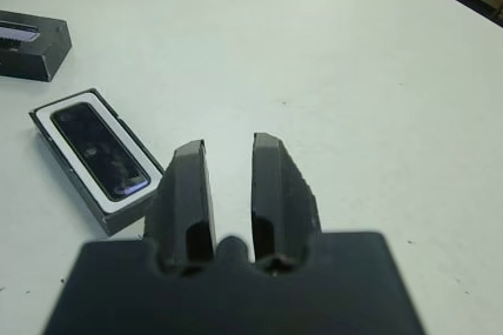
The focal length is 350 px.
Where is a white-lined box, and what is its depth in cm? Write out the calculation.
Pixel: (62, 155)
Edges: (69, 175), (133, 133)
Span in pixels = sqrt((133 - 69)^2 + (175 - 133)^2) = 77 px
Real span ≈ 5.0 cm
Distance from the camera = focal length * real span / span in pixels = 350 * 5.0 / 77 = 22.7 cm
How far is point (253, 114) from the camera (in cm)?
31.3
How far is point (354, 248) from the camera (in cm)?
6.0
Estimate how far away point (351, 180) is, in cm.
28.5
